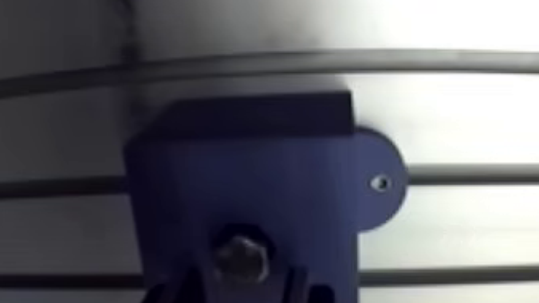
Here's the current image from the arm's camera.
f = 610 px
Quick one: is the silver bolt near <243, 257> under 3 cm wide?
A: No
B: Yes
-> B: Yes
